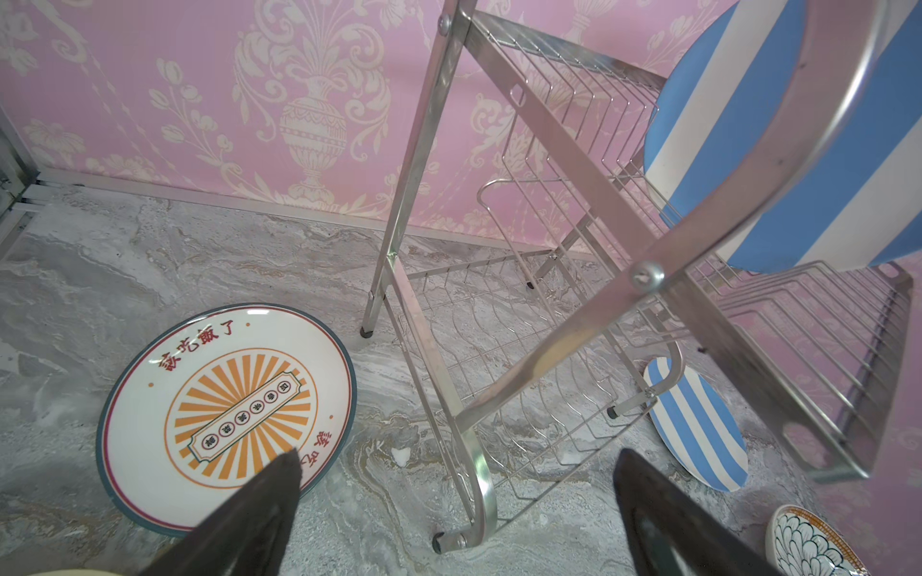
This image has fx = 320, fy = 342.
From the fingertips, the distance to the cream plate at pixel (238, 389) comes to 31.9 centimeters.
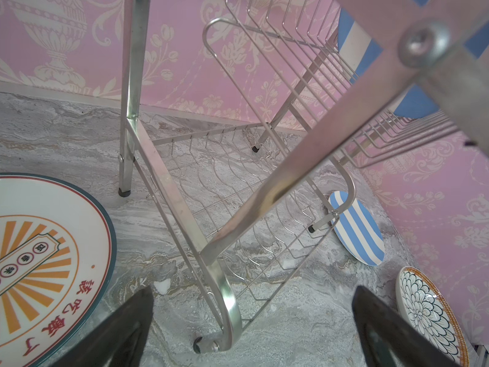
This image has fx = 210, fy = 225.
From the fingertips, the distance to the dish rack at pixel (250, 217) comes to 3.7 centimeters.
